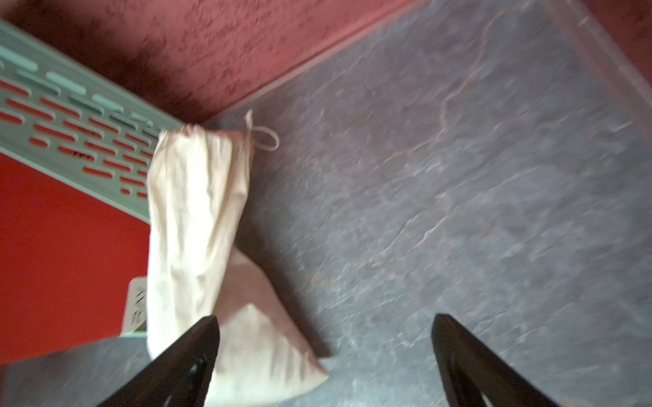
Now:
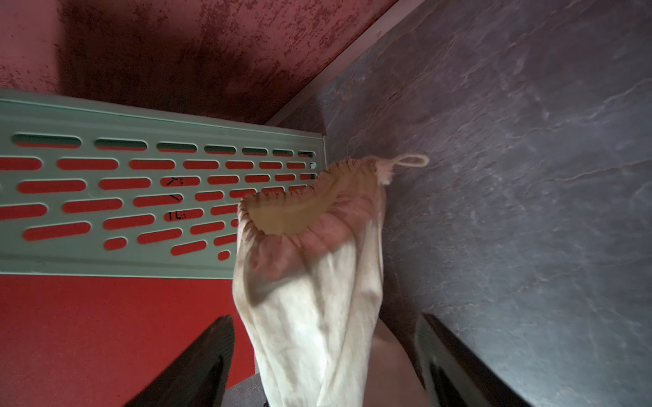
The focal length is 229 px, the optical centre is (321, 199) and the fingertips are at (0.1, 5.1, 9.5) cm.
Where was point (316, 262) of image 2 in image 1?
[211, 138]
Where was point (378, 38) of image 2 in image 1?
[261, 94]
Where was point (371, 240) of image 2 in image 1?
[242, 159]
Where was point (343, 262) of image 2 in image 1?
[224, 149]
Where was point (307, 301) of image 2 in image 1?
[203, 166]
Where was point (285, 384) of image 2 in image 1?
[175, 247]
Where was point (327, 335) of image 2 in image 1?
[211, 199]
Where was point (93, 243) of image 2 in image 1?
[22, 133]
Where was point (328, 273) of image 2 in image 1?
[216, 152]
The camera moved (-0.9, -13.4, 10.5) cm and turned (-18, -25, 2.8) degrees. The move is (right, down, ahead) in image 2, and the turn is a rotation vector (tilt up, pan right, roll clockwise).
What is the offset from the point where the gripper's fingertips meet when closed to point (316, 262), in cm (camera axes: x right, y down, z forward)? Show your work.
Same point in image 1: (211, 138)
Lens distortion: small
Corrected for the turn = (211, 138) rotated by (18, 25, -2.8) degrees = (308, 66)
Shift in y = 66 − 262 = -196 px
Pixels from centre = 66 − 199 = -133 px
Depth = (focal length × move down − pixels from centre × move ahead) ÷ shift = (229 × (-13.4) − (-133) × 10.5) ÷ (-196) = (-3068.6 − (-1396.5)) ÷ (-196) = -1672.1 ÷ (-196) = 8.5 cm
Right of the camera = (x − centre x) × depth ÷ focal length = (316 − 321) × 8.5 ÷ 229 = -0.2 cm
Down from the camera = (y − centre y) × depth ÷ focal length = (262 − 199) × 8.5 ÷ 229 = 2.3 cm
Offset = (right, down, depth) − fingertips = (-0.2, 2.3, 8.5) − (0.1, 5.1, 9.5) = (-0.3, -2.8, -1.0) cm
Between the fingers? no
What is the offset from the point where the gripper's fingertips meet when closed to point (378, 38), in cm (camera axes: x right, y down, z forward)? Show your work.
Same point in image 1: (261, 94)
Lens distortion: small, but non-square pixels can throw off triangulation
Depth by eye ≈ 22.8 cm
Right of the camera ≈ 5.7 cm
Down from the camera ≈ -14.9 cm
Offset = (right, down, depth) − fingertips = (5.7, -14.9, 22.8) − (0.1, 5.1, 9.5) = (5.6, -20.0, 13.3) cm
Between the fingers? no
